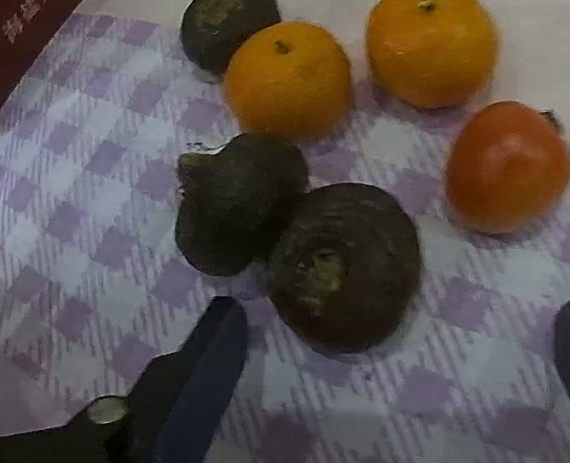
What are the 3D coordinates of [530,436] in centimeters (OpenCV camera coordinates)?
(5.8, 5.3, 11.3)

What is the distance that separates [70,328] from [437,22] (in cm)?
14.3

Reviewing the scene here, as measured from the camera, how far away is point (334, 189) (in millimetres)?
123

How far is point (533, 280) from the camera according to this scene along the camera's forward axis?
12.8 centimetres

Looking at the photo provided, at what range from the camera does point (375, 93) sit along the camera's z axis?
16.2 cm

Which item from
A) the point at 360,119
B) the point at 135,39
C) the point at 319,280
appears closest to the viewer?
the point at 319,280

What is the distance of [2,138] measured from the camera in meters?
0.199

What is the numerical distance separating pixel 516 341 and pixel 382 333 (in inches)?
1.45

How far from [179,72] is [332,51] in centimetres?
6.8

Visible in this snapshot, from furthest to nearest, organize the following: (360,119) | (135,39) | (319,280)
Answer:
(135,39)
(360,119)
(319,280)

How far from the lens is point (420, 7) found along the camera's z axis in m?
0.134

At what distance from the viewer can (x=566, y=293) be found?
124 millimetres

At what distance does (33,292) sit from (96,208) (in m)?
0.037

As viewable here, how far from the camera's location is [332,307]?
0.384ft

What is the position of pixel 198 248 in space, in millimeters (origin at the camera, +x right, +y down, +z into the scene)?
(-22, 4, 131)

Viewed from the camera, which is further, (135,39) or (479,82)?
(135,39)

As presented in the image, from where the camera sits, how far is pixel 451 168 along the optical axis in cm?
12.6

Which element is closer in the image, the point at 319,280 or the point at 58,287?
the point at 319,280

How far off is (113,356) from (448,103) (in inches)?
4.94

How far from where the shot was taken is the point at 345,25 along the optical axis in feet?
0.582

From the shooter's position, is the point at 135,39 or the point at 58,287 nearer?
the point at 58,287

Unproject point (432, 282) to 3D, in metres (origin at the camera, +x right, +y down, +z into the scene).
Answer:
(0.039, 0.014, 0.136)

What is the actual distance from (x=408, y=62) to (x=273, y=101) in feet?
0.128
